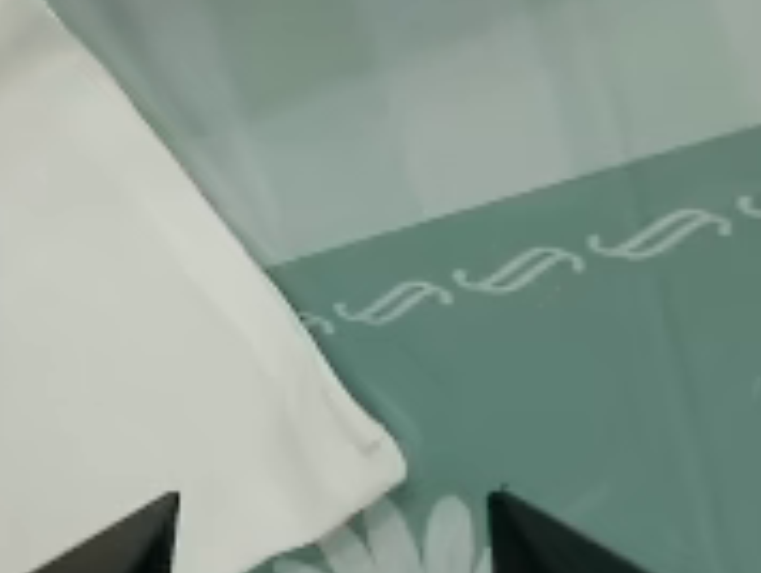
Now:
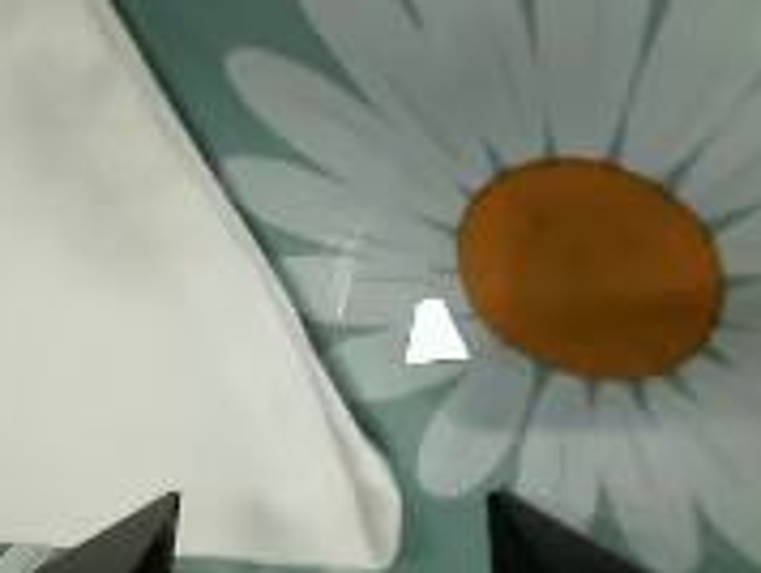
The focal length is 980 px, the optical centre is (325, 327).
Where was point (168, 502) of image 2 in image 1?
on the gripper
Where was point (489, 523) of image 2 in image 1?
on the gripper
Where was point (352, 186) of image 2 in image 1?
out of view
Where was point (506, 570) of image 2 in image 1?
on the gripper
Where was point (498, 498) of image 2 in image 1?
on the gripper
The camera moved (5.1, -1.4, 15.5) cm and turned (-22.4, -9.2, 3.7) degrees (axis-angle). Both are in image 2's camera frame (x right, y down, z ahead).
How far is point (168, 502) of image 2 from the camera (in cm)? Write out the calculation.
Match in image 1: it moves with the camera, so can't triangulate
Depth by eye: about 18.8 cm
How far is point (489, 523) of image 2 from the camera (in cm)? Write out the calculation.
Match in image 1: it moves with the camera, so can't triangulate
Depth by eye: about 19.3 cm
